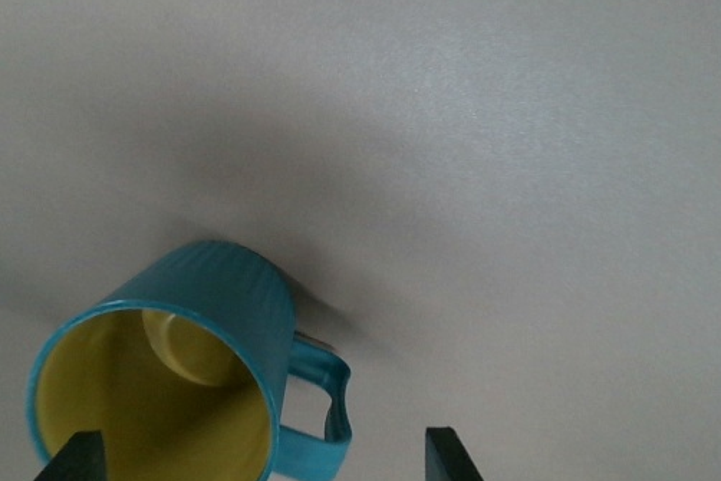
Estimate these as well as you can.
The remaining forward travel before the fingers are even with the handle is 3.1 centimetres.
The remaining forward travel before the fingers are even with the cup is 10.2 centimetres.
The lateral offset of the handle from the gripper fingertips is 1.4 centimetres to the right.
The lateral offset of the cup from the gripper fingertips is 4.9 centimetres to the left.
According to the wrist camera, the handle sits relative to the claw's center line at 2.3 centimetres down.
